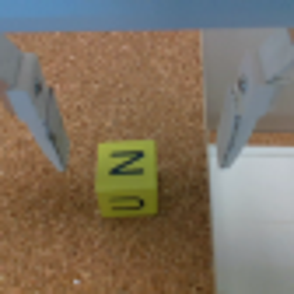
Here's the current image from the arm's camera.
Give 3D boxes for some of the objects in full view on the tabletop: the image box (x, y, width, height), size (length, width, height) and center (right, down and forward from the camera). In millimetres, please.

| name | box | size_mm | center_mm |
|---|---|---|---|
| yellow letter cube | [94, 140, 64, 77] | [36, 36, 34] | [-12, 21, 230] |

